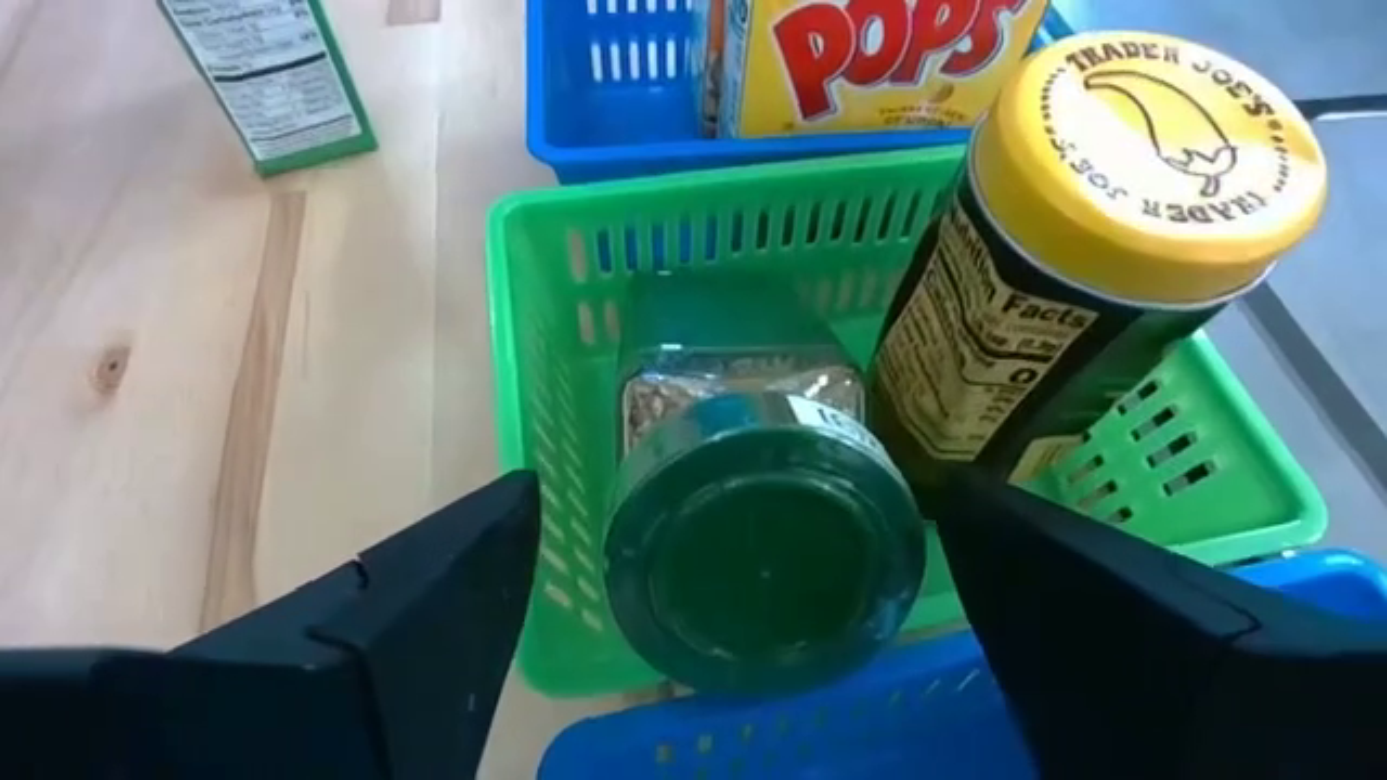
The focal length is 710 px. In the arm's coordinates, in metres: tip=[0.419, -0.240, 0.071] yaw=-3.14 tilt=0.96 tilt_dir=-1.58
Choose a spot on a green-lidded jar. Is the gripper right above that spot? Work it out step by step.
Green-lidded jar: at (763, 531)
Going straight down, the gripper lands at: (758, 505)
Offset right in the picture ~ -0.001 m
Offset up in the picture ~ -0.010 m
Picture right, in the arm's axes = (cos(yaw), sin(yaw)) = (cos(-3.14), sin(-3.14)) = (-1.000, -0.002)
Picture up, in the arm's axes = (-sin(yaw), cos(yaw)) = (0.002, -1.000)
Move = offset right * picture right + offset up * picture up = -0.001 * (-1.000, -0.002) + (-0.010) * (0.002, -1.000) = (0.001, 0.010) m
Target = tip + move = (0.419, -0.240) + (0.001, 0.010) = (0.420, -0.230) m
Distance to move = sqrt(0.001**2 + 0.010**2) = 0.010 m
Lined up (within 0.02 m)? 0.010 < 0.02, so yes
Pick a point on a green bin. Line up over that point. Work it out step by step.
Green bin: at (510, 371)
Going straight down, the gripper lands at: (758, 505)
Offset right in the picture ~ -0.047 m
Offset up in the picture ~ 0.035 m
Picture right, in the arm's axes = (cos(yaw), sin(yaw)) = (cos(-3.14), sin(-3.14)) = (-1.000, -0.002)
Picture up, in the arm's axes = (-sin(yaw), cos(yaw)) = (0.002, -1.000)
Move = offset right * picture right + offset up * picture up = -0.047 * (-1.000, -0.002) + 0.035 * (0.002, -1.000) = (0.047, -0.035) m
Target = tip + move = (0.419, -0.240) + (0.047, -0.035) = (0.466, -0.275) m
Distance to move = sqrt(0.047**2 + (-0.035)**2) = 0.059 m
Lined up before the move (within 0.02 m)? 0.059 >= 0.02, so no
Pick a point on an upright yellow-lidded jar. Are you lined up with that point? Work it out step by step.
Upright yellow-lidded jar: at (1106, 239)
Going straight down, the gripper lands at: (758, 505)
Offset right in the picture ~ 0.047 m
Offset up in the picture ~ 0.026 m
Picture right, in the arm's axes = (cos(yaw), sin(yaw)) = (cos(-3.14), sin(-3.14)) = (-1.000, -0.002)
Picture up, in the arm's axes = (-sin(yaw), cos(yaw)) = (0.002, -1.000)
Move = offset right * picture right + offset up * picture up = 0.047 * (-1.000, -0.002) + 0.026 * (0.002, -1.000) = (-0.047, -0.026) m
Target = tip + move = (0.419, -0.240) + (-0.047, -0.026) = (0.372, -0.266) m
Distance to move = sqrt((-0.047)**2 + (-0.026)**2) = 0.054 m
Lined up (within 0.02 m)? 0.054 >= 0.02, so no
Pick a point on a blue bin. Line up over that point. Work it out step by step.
Blue bin: at (586, 87)
Going straight down, the gripper lands at: (758, 505)
Offset right in the picture ~ -0.050 m
Offset up in the picture ~ 0.195 m
Picture right, in the arm's axes = (cos(yaw), sin(yaw)) = (cos(-3.14), sin(-3.14)) = (-1.000, -0.002)
Picture up, in the arm's axes = (-sin(yaw), cos(yaw)) = (0.002, -1.000)
Move = offset right * picture right + offset up * picture up = -0.050 * (-1.000, -0.002) + 0.195 * (0.002, -1.000) = (0.050, -0.195) m
Target = tip + move = (0.419, -0.240) + (0.050, -0.195) = (0.469, -0.435) m
Distance to move = sqrt(0.050**2 + (-0.195)**2) = 0.201 m
Lined up before the move (within 0.02 m)? 0.201 >= 0.02, so no
